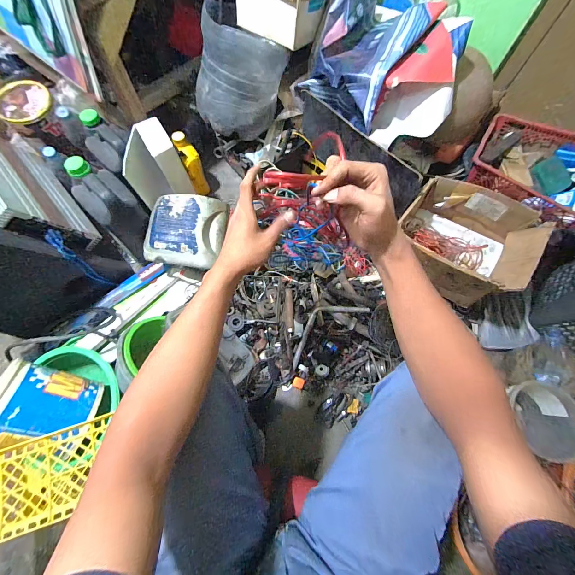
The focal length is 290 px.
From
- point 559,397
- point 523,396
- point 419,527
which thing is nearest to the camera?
point 419,527

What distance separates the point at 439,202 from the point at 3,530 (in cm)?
112.1

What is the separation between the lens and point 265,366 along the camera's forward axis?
81.5 centimetres

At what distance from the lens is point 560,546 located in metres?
0.234

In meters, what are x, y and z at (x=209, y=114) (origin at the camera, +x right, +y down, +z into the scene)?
(-0.227, -0.504, 0.840)

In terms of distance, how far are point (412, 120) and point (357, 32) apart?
251mm

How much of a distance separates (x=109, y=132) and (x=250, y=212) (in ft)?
1.971

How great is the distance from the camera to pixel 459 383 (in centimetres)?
33.4

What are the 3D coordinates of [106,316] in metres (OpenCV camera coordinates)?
(-0.536, 0.086, 0.849)

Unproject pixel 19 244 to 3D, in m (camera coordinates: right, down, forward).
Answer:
(-0.623, -0.100, 0.669)

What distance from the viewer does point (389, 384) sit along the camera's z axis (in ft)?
1.516

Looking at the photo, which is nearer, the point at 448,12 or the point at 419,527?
the point at 419,527

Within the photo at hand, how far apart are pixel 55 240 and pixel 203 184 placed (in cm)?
48.4

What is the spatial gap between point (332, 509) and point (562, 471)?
1.738 feet

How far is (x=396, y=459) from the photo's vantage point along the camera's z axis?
0.404 metres

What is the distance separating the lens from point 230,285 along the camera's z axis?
1.289ft

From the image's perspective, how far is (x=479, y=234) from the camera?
0.812 metres

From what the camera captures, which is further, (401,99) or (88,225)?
(88,225)

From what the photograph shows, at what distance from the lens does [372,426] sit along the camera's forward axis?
453 millimetres

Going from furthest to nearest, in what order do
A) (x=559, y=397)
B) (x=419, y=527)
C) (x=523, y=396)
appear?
(x=523, y=396) → (x=559, y=397) → (x=419, y=527)

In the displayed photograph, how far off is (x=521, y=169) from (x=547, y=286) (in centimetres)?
34.2

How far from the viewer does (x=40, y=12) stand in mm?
632
